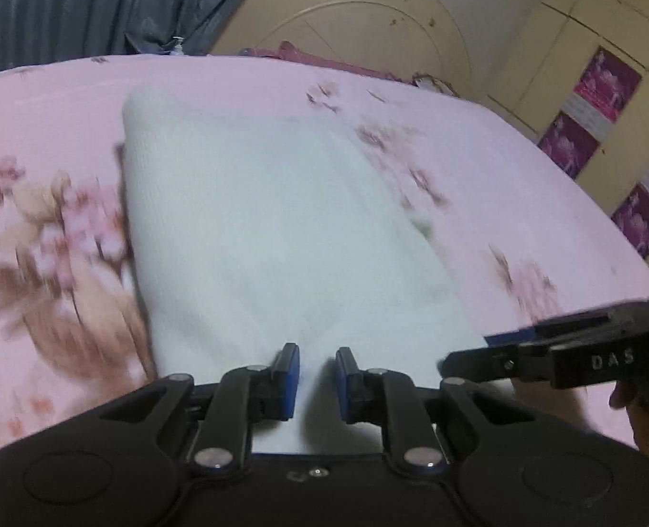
**What's the distance from my viewpoint to point (238, 311)?**
14.7 centimetres

**Measure point (273, 8) to the pink floral bedsheet at (42, 234), straight line.**
155.9 centimetres

**Is the separation between the white folded garment at (276, 234) and the camera under 40 centimetres? Yes or no?**
Yes

**Let me know how far beyond point (86, 326) point (368, 98) sits along the viewing direction.**
37.7 centimetres

